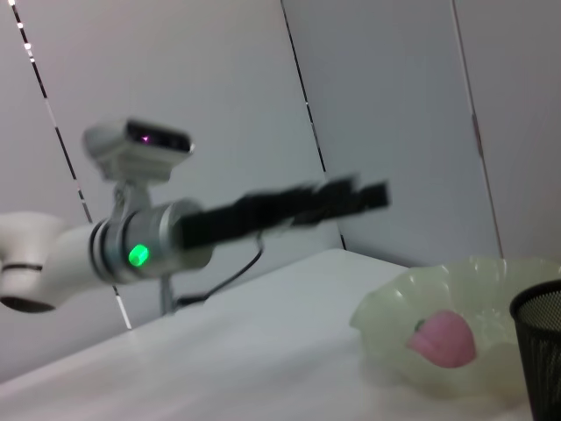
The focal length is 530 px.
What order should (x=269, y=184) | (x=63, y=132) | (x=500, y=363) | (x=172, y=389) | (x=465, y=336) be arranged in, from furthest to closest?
(x=269, y=184)
(x=63, y=132)
(x=172, y=389)
(x=465, y=336)
(x=500, y=363)

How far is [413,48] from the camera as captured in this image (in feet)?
2.072

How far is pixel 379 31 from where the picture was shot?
677mm

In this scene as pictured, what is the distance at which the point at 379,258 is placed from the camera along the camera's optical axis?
2.889ft

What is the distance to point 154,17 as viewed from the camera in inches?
32.30

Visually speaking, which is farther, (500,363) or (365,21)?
(365,21)

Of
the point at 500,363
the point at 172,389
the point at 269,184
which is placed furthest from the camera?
the point at 269,184

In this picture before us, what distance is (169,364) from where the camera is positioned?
67.8cm

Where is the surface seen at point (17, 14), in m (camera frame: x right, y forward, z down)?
(-0.381, 0.758, -0.280)

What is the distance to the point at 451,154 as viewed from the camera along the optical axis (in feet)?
2.064

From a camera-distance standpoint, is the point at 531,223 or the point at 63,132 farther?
the point at 63,132

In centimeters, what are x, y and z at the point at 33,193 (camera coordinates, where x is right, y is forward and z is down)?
(-37.0, 78.6, -2.7)

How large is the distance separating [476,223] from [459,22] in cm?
22.8

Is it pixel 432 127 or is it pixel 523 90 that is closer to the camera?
pixel 523 90

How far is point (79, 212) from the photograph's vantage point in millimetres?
812

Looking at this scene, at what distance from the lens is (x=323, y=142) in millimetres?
926

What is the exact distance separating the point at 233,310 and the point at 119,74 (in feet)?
1.303

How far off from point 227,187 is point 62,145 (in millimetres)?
259

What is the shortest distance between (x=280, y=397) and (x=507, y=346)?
0.766 feet

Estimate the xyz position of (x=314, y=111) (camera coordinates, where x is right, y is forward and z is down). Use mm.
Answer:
(49, 921, -174)

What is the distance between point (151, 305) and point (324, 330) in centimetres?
34.6

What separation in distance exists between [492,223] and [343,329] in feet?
0.697

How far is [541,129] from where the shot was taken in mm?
505
